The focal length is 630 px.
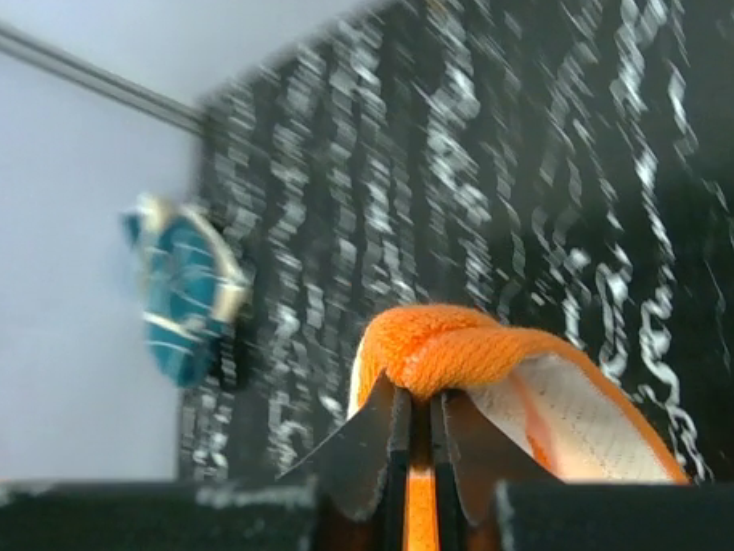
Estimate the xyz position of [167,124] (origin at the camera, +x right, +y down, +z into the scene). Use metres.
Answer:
(-0.333, -0.254, 1.103)

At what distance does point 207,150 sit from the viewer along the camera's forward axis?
104.5 centimetres

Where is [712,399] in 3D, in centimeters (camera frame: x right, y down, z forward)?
(27.5, 9.9, 47.4)

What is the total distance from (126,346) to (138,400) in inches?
3.32

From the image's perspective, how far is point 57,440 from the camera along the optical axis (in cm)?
88.3

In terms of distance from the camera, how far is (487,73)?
692 millimetres

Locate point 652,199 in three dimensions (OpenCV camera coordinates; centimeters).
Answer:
(25.4, -6.7, 53.8)

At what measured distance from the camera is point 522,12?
67.5 cm

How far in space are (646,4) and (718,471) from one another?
429 mm

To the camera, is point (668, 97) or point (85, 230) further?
point (85, 230)

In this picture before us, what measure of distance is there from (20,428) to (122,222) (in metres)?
0.33

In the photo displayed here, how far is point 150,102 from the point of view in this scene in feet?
3.50

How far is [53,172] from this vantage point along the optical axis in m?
0.95

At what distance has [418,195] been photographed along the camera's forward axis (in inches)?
28.54

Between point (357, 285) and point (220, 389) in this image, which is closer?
point (357, 285)

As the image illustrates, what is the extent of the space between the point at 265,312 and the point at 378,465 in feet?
2.60

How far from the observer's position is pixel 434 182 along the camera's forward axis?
71.3 centimetres

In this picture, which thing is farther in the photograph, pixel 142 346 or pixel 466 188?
pixel 142 346

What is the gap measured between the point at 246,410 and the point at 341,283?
0.23 meters

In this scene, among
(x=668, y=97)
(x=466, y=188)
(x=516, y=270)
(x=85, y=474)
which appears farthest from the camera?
(x=85, y=474)

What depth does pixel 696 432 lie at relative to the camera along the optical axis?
476mm

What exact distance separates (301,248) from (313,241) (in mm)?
23

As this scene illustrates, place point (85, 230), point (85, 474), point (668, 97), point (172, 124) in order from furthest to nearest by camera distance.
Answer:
point (172, 124), point (85, 230), point (85, 474), point (668, 97)
